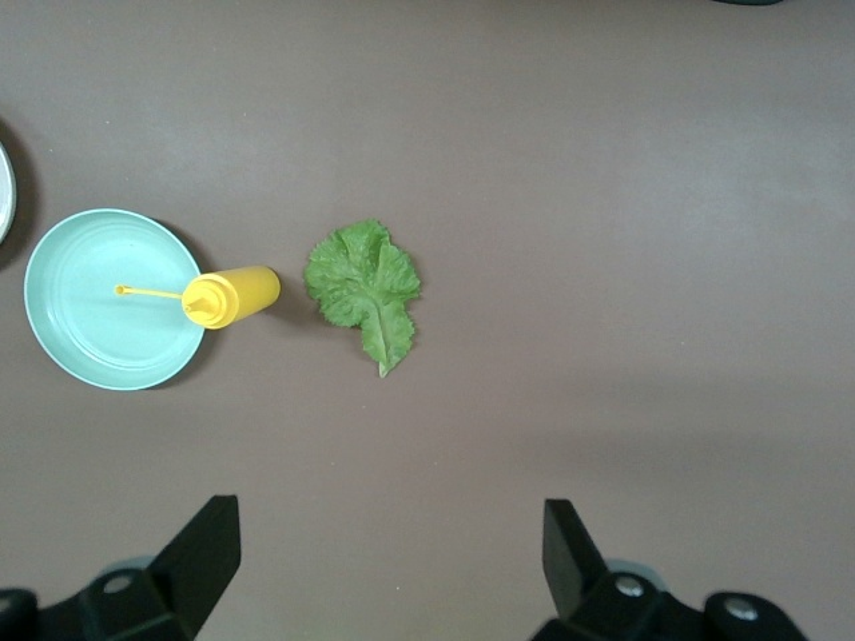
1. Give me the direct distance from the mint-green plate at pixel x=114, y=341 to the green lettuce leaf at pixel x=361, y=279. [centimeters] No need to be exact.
Straight line: 29 centimeters.
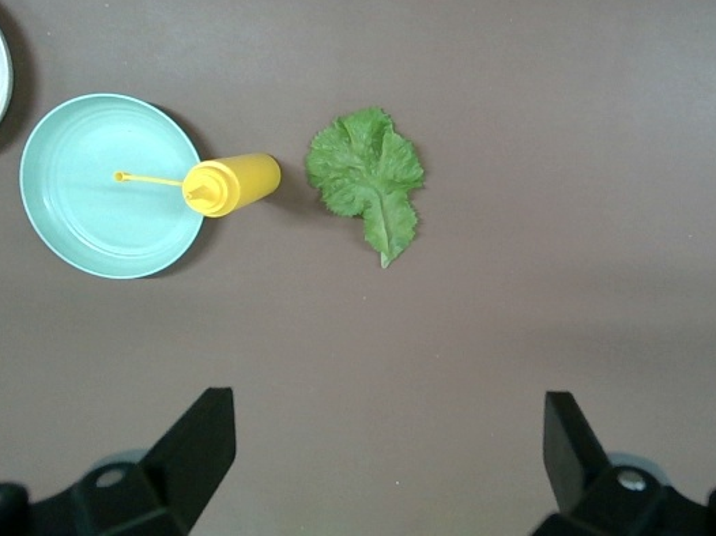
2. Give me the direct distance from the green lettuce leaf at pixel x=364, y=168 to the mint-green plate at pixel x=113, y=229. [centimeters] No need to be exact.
Straight line: 29 centimeters.
